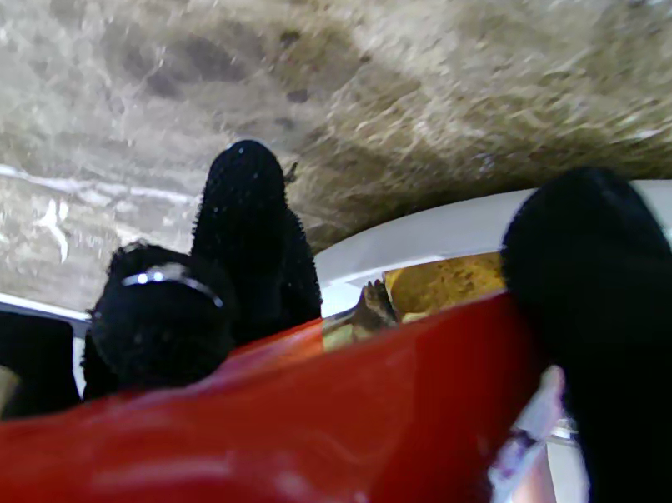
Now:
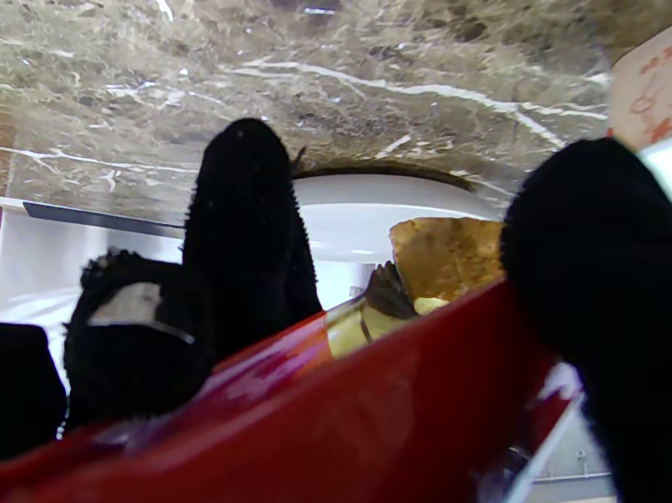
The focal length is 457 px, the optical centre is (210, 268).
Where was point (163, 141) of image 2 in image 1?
[132, 83]
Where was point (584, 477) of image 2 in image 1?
out of view
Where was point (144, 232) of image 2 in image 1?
hidden
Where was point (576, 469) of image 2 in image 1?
out of view
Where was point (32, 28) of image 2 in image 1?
out of view
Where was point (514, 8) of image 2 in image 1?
out of view
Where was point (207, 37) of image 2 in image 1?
out of view
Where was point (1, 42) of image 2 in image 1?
out of view
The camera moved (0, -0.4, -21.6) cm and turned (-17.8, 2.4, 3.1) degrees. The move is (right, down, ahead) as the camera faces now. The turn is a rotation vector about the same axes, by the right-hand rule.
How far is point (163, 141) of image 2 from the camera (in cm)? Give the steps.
Match in image 1: (132, 83)
Lens distortion: small
With the camera's turn undone = (132, 83) rotated by (17.8, -2.4, -3.1) degrees = (77, -110)
Parallax in y = -110 − 141 = -251 px
Pixels from centre = -110 − 268 = -378 px
Depth = (focal length × move down − pixels from centre × move ahead) ÷ parallax = (457 × (-0.4) − (-378) × (-21.6)) ÷ (-251) = (-182.8 − 8164.8) ÷ (-251) = -8347.6 ÷ (-251) = 33.3 cm
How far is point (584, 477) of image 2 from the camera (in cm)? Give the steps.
Match in image 1: out of view, so can't triangulate
Depth by eye ≈ 92.4 cm
